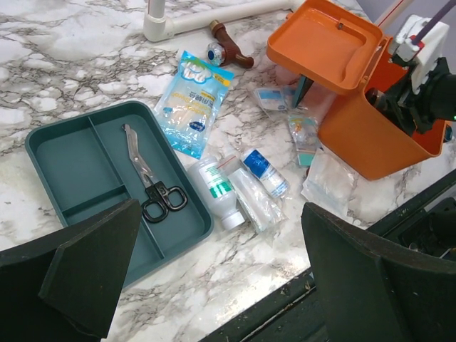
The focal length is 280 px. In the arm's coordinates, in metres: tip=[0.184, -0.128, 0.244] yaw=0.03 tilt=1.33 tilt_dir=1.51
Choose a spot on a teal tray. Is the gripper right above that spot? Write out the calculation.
Teal tray: at (78, 153)
Where the gripper would land: (166, 260)
Error right in the picture ≈ -0.123 m
Error up in the picture ≈ 0.132 m
Picture right, in the arm's axes = (cos(yaw), sin(yaw)) = (cos(0.03), sin(0.03)) = (1.000, 0.030)
Picture up, in the arm's axes = (-sin(yaw), cos(yaw)) = (-0.030, 1.000)
Move = error right × picture right + error up × picture up = -0.123 × (1.000, 0.030) + 0.132 × (-0.030, 1.000) = (-0.127, 0.128) m
New position = tip + move = (0.184, -0.128) + (-0.127, 0.128) = (0.057, 0.000) m
Length of the move = √((-0.127)² + 0.128²) = 0.180 m
Lined up (within 0.02 m)? 0.180 ≥ 0.02, so no
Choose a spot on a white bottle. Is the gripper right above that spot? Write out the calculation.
White bottle: at (217, 192)
Where the gripper would land: (166, 260)
Error right in the picture ≈ 0.056 m
Error up in the picture ≈ 0.086 m
Picture right, in the arm's axes = (cos(yaw), sin(yaw)) = (cos(0.03), sin(0.03)) = (1.000, 0.030)
Picture up, in the arm's axes = (-sin(yaw), cos(yaw)) = (-0.030, 1.000)
Move = error right × picture right + error up × picture up = 0.056 × (1.000, 0.030) + 0.086 × (-0.030, 1.000) = (0.053, 0.088) m
New position = tip + move = (0.184, -0.128) + (0.053, 0.088) = (0.237, -0.040) m
Length of the move = √(0.053² + 0.088²) = 0.103 m
Lined up (within 0.02 m)? 0.103 ≥ 0.02, so no
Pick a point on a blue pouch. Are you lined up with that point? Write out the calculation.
Blue pouch: at (187, 108)
Where the gripper would land: (166, 260)
Error right in the picture ≈ 0.012 m
Error up in the picture ≈ 0.229 m
Picture right, in the arm's axes = (cos(yaw), sin(yaw)) = (cos(0.03), sin(0.03)) = (1.000, 0.030)
Picture up, in the arm's axes = (-sin(yaw), cos(yaw)) = (-0.030, 1.000)
Move = error right × picture right + error up × picture up = 0.012 × (1.000, 0.030) + 0.229 × (-0.030, 1.000) = (0.005, 0.229) m
New position = tip + move = (0.184, -0.128) + (0.005, 0.229) = (0.189, 0.101) m
Length of the move = √(0.005² + 0.229²) = 0.229 m
Lined up (within 0.02 m)? 0.229 ≥ 0.02, so no
